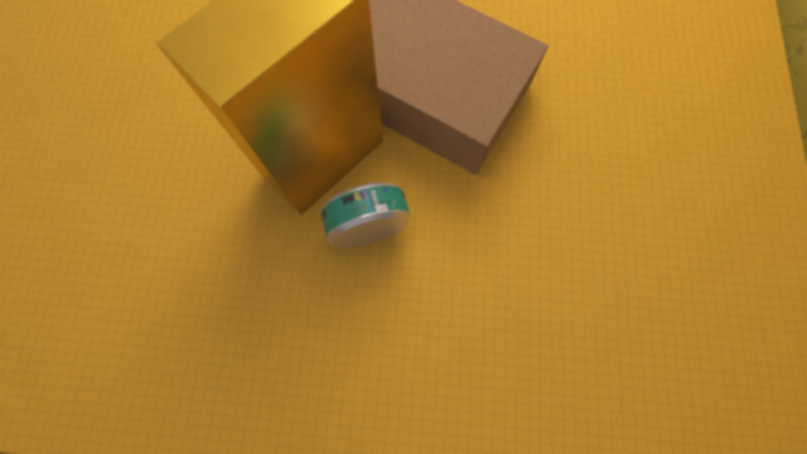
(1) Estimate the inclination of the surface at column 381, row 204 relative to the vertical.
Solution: 67°
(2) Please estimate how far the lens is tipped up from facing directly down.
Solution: 16°
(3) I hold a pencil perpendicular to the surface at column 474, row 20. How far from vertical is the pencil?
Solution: 0°
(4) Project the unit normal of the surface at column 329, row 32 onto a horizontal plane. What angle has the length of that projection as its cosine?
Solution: 0°
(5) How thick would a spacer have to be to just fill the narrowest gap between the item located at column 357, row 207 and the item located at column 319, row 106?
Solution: 1.1 inches
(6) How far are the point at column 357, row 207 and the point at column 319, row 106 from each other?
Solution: 3.6 inches
